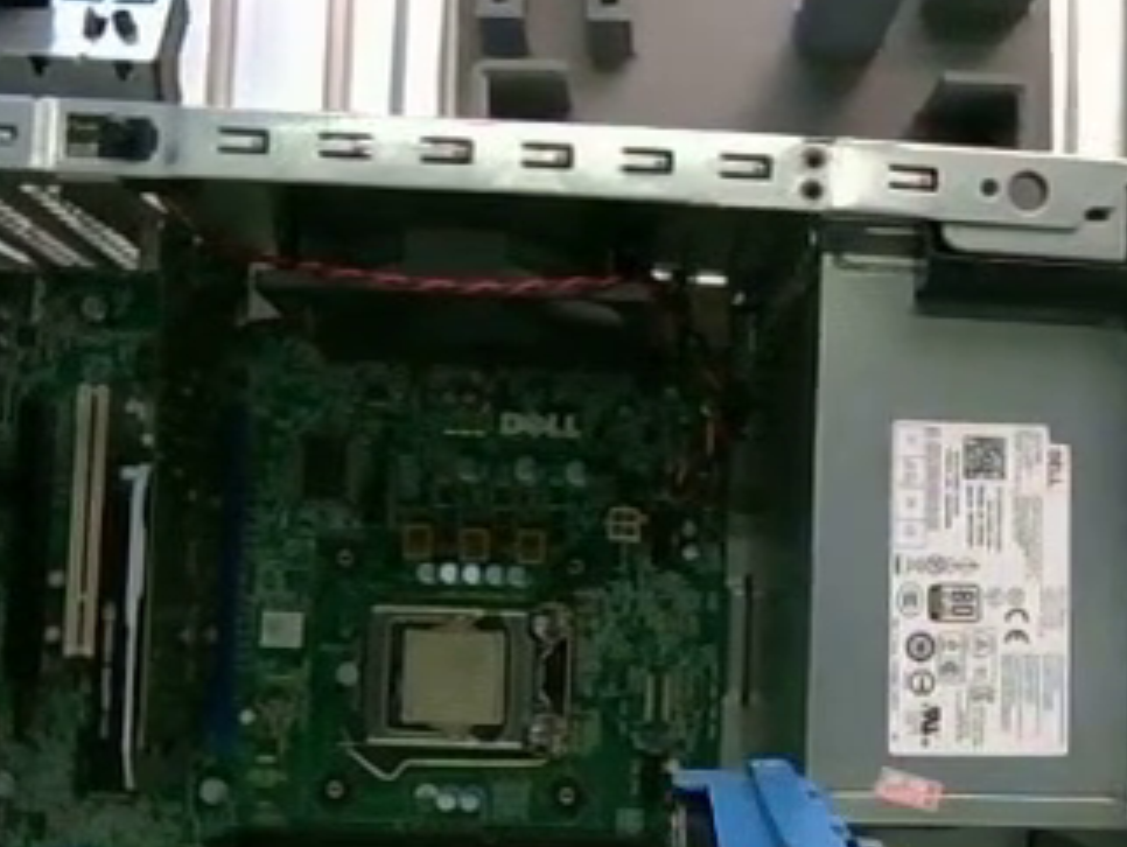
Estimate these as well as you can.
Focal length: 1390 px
Prompt: Does the white sticker near (981, 488) have a width larger than 2 centimetres? (yes/no)
Response: Yes.

Prompt: Report the longest visible dimension of the white sticker near (981, 488). Round it.
Response: 8 centimetres.

Prompt: Quick one: depth of the white sticker near (981, 488)? Round it.
Response: 32 centimetres.

